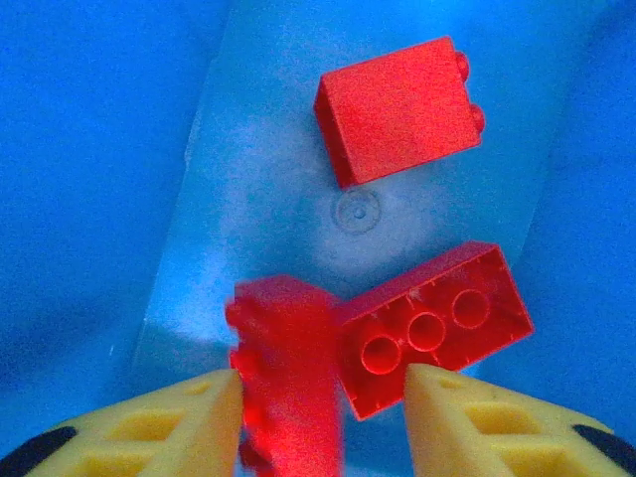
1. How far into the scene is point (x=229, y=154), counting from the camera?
Approx. 5.3 inches.
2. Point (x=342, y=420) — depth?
Approx. 5.7 inches.
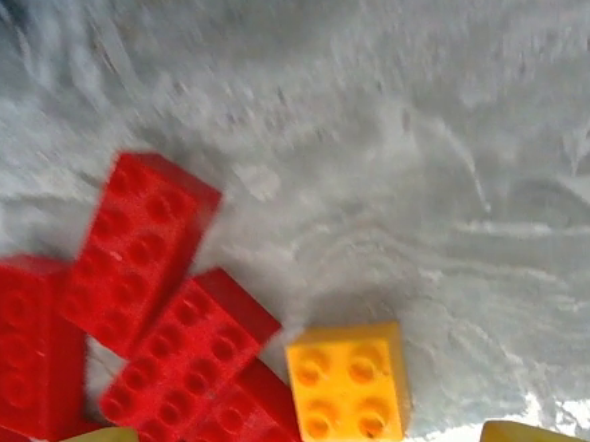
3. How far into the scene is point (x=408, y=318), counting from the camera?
Approx. 6.3 inches.
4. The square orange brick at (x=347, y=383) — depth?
Approx. 5.9 inches.
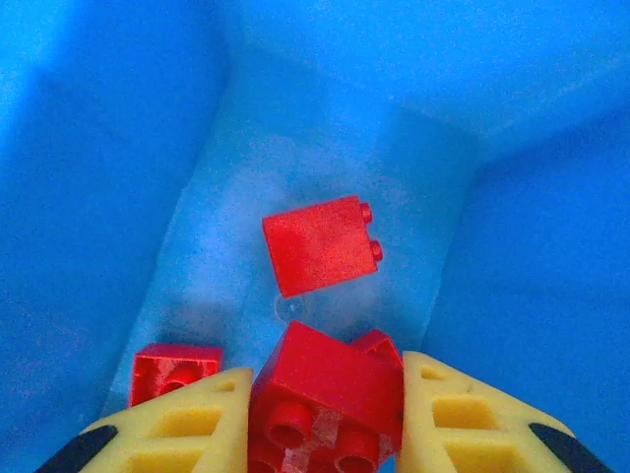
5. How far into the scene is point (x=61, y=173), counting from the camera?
Approx. 3.2 inches.
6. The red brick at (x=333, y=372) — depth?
Approx. 3.1 inches.
